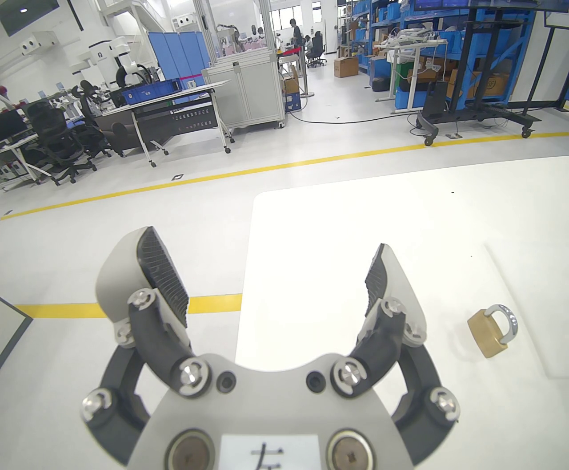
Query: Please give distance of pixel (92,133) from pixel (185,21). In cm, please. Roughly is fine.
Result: 248 cm
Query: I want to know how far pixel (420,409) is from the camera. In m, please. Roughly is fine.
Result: 0.06 m
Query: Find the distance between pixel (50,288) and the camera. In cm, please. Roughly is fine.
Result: 135 cm
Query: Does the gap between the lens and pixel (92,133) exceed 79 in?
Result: yes
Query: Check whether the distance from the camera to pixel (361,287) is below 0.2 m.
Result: no
